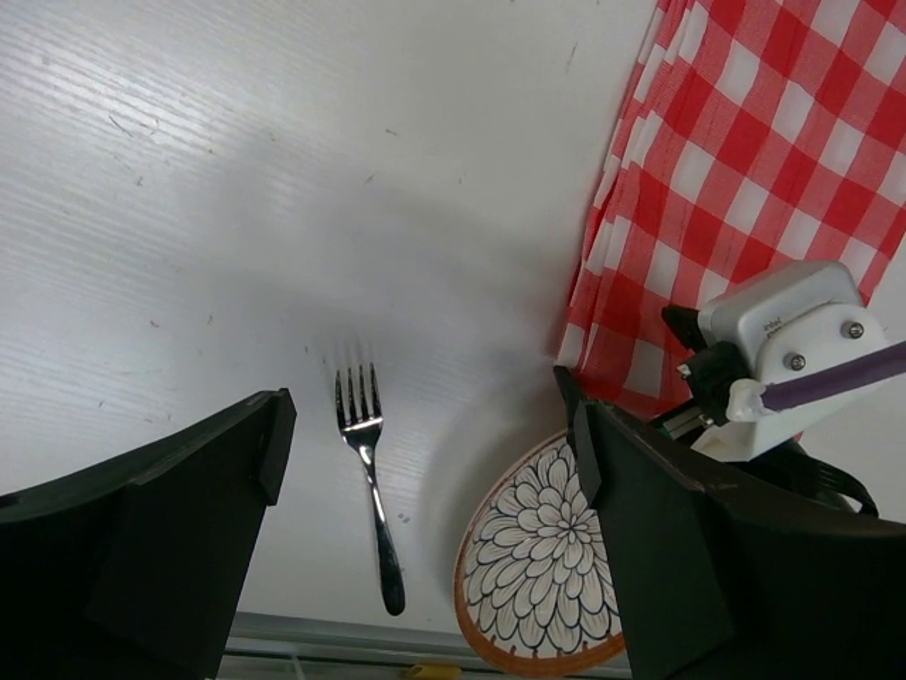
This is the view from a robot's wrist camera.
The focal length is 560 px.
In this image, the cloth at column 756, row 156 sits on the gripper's right.
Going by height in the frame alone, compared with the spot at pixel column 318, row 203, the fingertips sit lower.
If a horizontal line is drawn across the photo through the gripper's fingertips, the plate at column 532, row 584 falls below it.
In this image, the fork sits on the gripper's left.
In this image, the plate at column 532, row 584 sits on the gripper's right.
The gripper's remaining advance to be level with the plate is 1.6 in.
